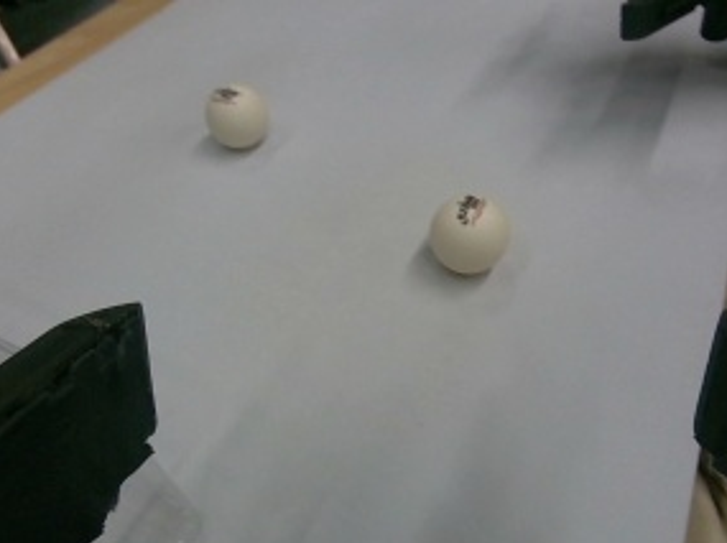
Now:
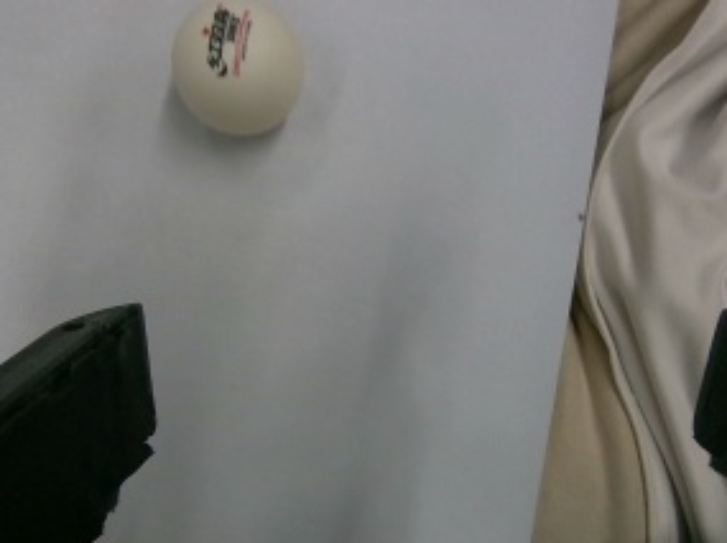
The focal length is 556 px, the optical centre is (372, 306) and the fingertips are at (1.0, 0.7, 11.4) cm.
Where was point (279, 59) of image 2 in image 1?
[497, 229]
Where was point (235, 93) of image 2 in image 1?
[468, 236]
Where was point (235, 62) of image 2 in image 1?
[474, 218]
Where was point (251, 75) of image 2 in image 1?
[480, 228]
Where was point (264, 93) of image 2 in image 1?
[483, 245]
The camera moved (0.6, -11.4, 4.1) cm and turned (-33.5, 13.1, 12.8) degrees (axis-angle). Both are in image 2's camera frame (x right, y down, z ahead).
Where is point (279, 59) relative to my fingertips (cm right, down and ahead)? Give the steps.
Same point in image 1: (497, 229)
Lens distortion: small
Corrected for the turn = (497, 229) rotated by (33.5, -13.1, -12.8) degrees = (313, -196)
Shift in y = -196 − 59 = -255 px
Pixels from centre = -196 − 306 = -502 px
Depth = (focal length × move down − pixels from centre × move ahead) ÷ shift = (556 × (-11.4) − (-502) × 4.1) ÷ (-255) = (-6338.4 − (-2058.2)) ÷ (-255) = -4280.2 ÷ (-255) = 16.8 cm
Right of the camera = (x − centre x) × depth ÷ focal length = (279 − 372) × 16.8 ÷ 556 = -2.8 cm
Down from the camera = (y − centre y) × depth ÷ focal length = (59 − 306) × 16.8 ÷ 556 = -7.5 cm
From the fingertips = (right, down, depth) − fingertips = (-2.8, -7.5, 16.8) − (1.0, 0.7, 11.4) = (-3.8, -8.2, 5.4) cm
Is that point where the fingertips would close? no
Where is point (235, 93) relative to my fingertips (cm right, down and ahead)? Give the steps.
Same point in image 1: (468, 236)
Lens distortion: small
Corrected for the turn = (468, 236) rotated by (33.5, -13.1, -12.8) degrees = (278, -179)
Shift in y = -179 − 93 = -272 px
Pixels from centre = -179 − 306 = -485 px
Depth = (focal length × move down − pixels from centre × move ahead) ÷ shift = (556 × (-11.4) − (-485) × 4.1) ÷ (-272) = (-6338.4 − (-1988.5)) ÷ (-272) = -4349.9 ÷ (-272) = 16.0 cm
Right of the camera = (x − centre x) × depth ÷ focal length = (235 − 372) × 16.0 ÷ 556 = -3.9 cm
Down from the camera = (y − centre y) × depth ÷ focal length = (93 − 306) × 16.0 ÷ 556 = -6.1 cm
From the fingertips = (right, down, depth) − fingertips = (-3.9, -6.1, 16.0) − (1.0, 0.7, 11.4) = (-4.9, -6.8, 4.6) cm
Is that point where the fingertips would close? no
